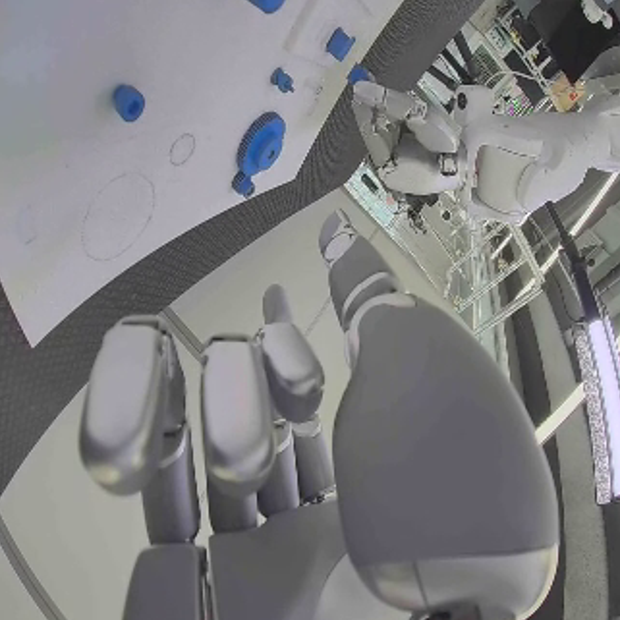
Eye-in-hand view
Depth order question: does the surface at (230, 223) come after the surface at (176, 199) going away from the camera?
Options: Yes | No
Yes
depth of the surface at (246, 192)
Options: 0.190 metres | 0.674 metres | 0.289 metres | 0.441 metres
0.289 metres
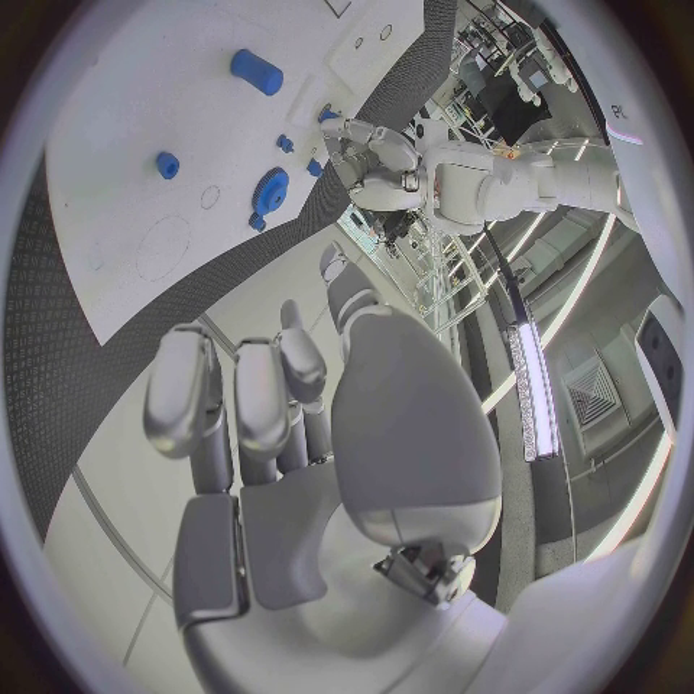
Depth order question: does the surface at (495, 352) come after the surface at (304, 129) going away from the camera?
Options: No | Yes
Yes
depth of the surface at (184, 245)
Options: 0.594 metres | 0.164 metres | 0.312 metres
0.164 metres
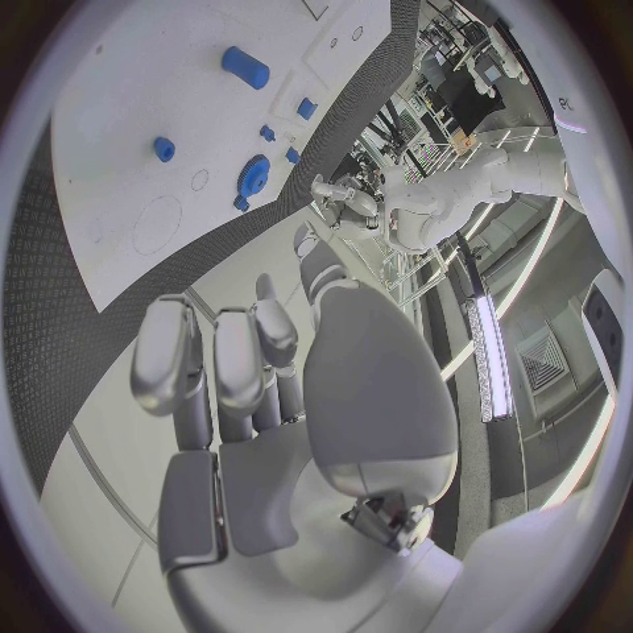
Depth order question: does the surface at (239, 241) come after the surface at (309, 183) going away from the camera?
Options: No | Yes
No
depth of the surface at (367, 272)
Options: 1.388 metres | 0.624 metres | 0.931 metres | 0.418 metres
1.388 metres
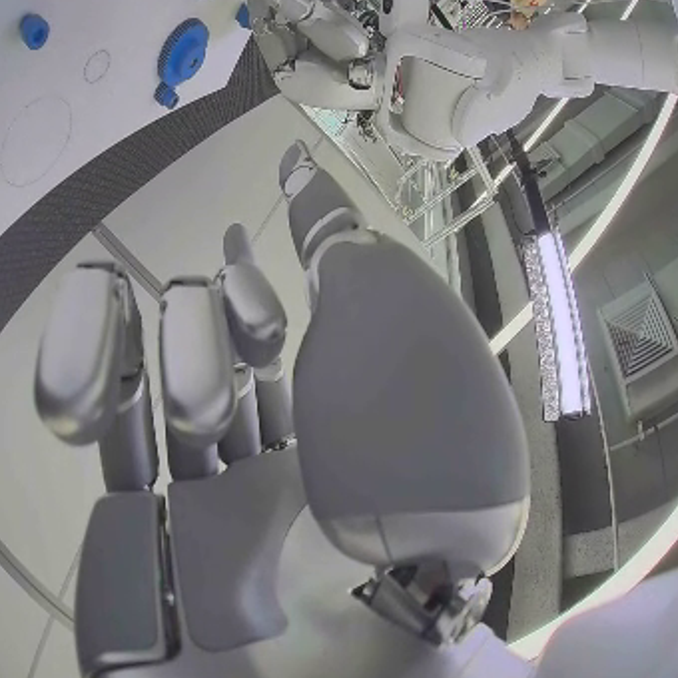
Depth order question: does the surface at (262, 232) come after the surface at (483, 242) going away from the camera?
Options: Yes | No
No
depth of the surface at (493, 252)
Options: 0.425 metres | 0.801 metres | 1.510 metres | 2.848 metres
2.848 metres
